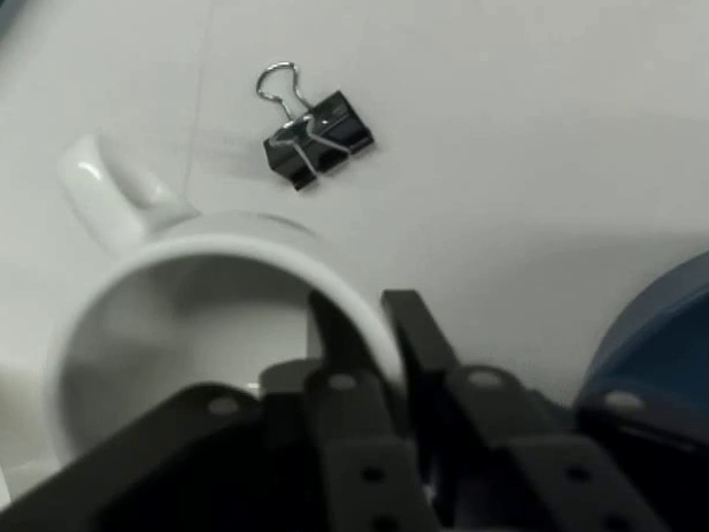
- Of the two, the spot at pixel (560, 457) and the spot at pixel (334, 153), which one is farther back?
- the spot at pixel (334, 153)
